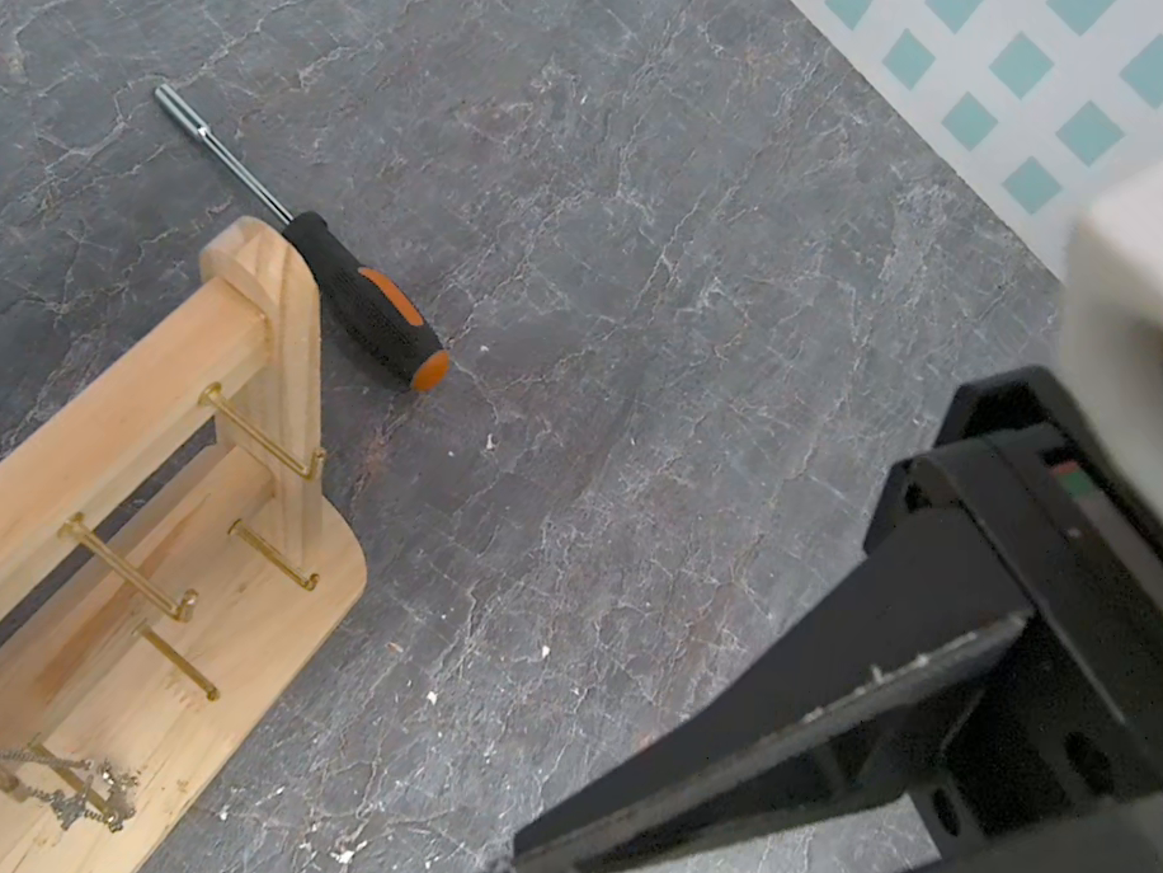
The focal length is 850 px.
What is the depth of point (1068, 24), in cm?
53.3
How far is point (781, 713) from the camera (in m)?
0.12
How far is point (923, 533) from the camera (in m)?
0.13
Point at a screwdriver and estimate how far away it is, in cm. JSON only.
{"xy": [378, 315], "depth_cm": 38.8}
